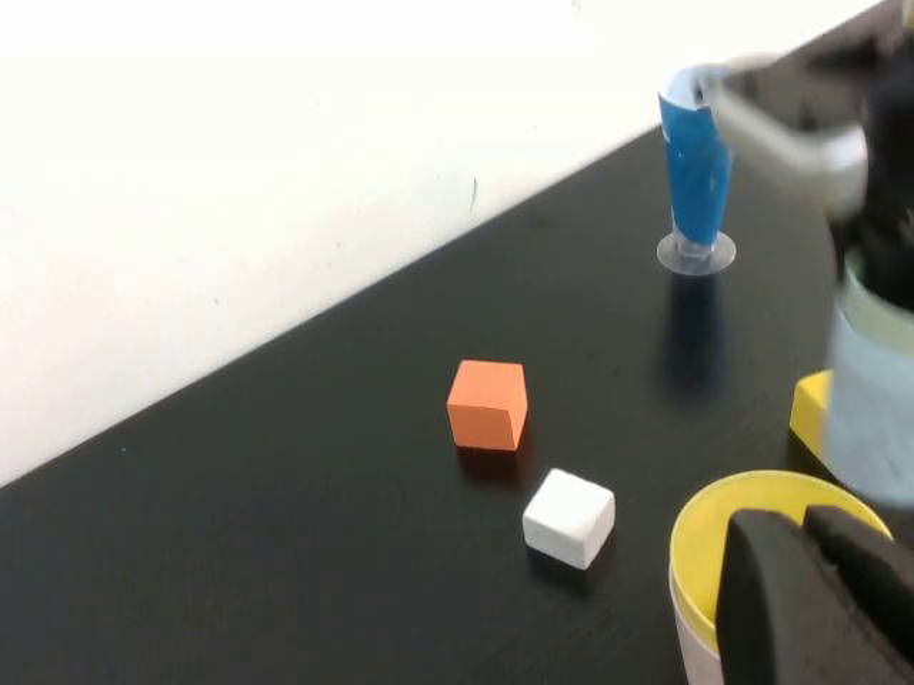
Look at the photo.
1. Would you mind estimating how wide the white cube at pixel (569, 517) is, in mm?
roughly 41 mm
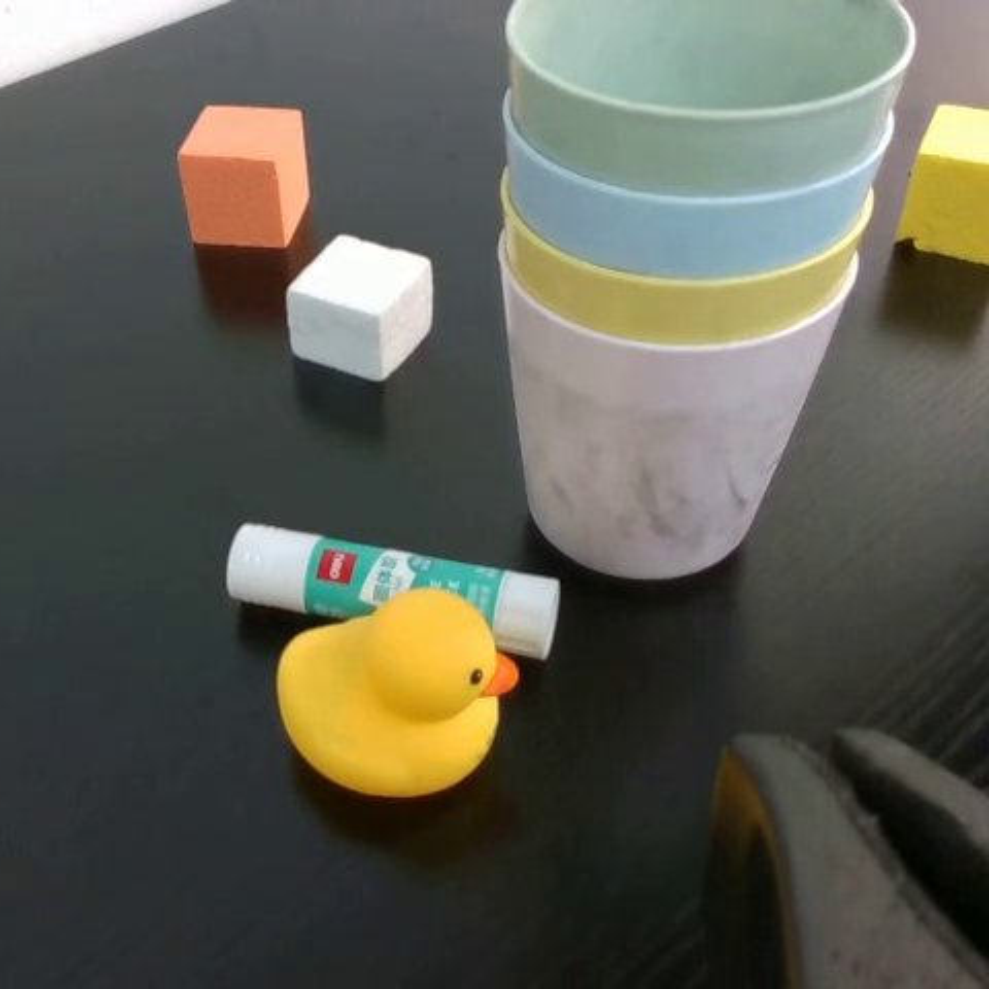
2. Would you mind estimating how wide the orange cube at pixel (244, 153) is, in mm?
roughly 49 mm
